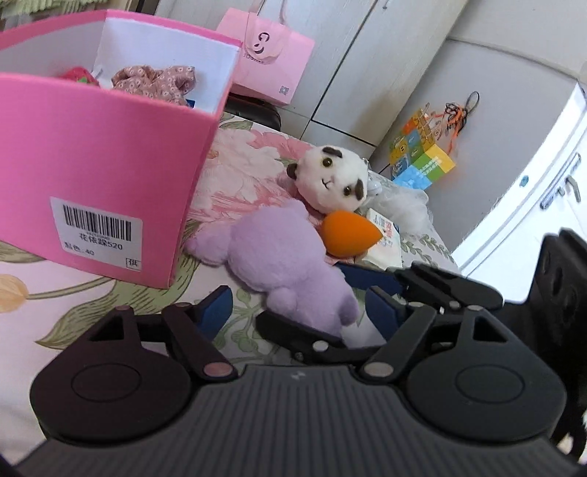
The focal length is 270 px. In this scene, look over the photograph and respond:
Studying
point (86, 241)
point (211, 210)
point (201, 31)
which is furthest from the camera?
point (201, 31)

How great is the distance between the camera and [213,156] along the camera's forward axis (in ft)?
0.885

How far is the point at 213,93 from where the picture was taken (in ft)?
1.049

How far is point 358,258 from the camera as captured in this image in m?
0.242

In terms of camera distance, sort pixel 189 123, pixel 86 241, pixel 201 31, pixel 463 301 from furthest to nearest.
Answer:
pixel 201 31 → pixel 463 301 → pixel 86 241 → pixel 189 123

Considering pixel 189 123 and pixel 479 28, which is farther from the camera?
pixel 479 28

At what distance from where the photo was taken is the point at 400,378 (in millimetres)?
58

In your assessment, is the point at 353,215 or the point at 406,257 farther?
the point at 406,257

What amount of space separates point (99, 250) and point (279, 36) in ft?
2.837

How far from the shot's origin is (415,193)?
323mm

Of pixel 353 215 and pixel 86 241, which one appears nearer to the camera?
pixel 86 241

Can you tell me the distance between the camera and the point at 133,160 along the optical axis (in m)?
0.084

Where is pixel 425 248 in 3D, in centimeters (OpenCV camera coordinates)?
(17.7, 3.0, 34.5)

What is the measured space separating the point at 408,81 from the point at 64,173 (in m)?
1.200

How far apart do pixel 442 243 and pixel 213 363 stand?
41.5cm

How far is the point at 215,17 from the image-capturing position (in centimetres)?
69.1

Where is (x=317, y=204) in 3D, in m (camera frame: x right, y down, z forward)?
(0.020, -0.021, 0.257)

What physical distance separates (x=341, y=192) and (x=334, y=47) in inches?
34.09

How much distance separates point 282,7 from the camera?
70.7 cm

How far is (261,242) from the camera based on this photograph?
0.165m

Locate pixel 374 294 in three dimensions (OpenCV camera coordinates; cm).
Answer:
(3.9, 3.3, 12.8)

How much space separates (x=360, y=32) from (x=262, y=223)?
98.3 centimetres

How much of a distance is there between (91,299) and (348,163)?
0.231 m
